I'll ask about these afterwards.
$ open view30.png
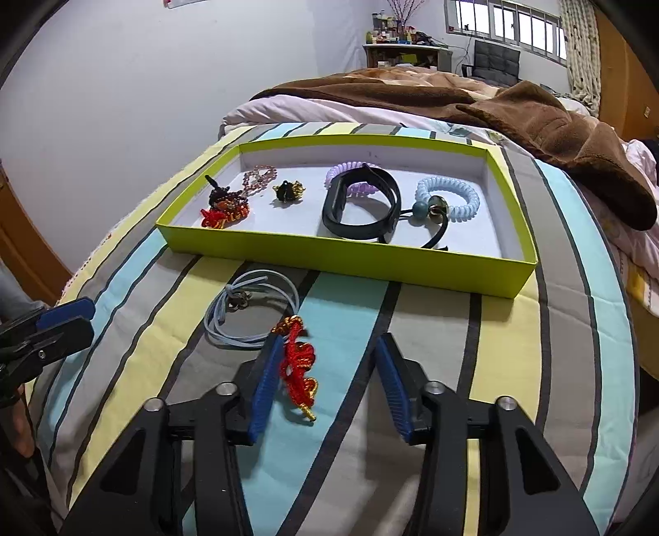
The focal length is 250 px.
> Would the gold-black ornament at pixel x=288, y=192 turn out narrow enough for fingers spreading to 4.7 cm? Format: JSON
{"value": true}
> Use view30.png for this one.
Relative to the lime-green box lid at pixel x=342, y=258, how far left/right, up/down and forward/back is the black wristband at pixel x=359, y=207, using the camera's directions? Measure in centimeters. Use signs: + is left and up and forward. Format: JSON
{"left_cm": -1.7, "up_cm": 4.5, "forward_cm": 5.2}
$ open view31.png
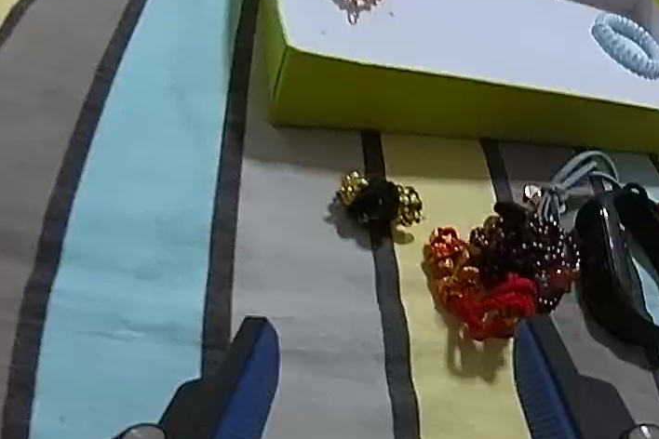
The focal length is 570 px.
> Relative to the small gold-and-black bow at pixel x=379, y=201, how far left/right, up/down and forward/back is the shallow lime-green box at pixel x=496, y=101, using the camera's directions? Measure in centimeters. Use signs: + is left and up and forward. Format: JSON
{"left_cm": -4.4, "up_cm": 3.7, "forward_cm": 3.2}
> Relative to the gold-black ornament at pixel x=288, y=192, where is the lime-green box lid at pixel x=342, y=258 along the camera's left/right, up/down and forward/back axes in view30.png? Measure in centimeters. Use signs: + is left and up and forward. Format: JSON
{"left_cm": -4.1, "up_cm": -6.0, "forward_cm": -5.9}
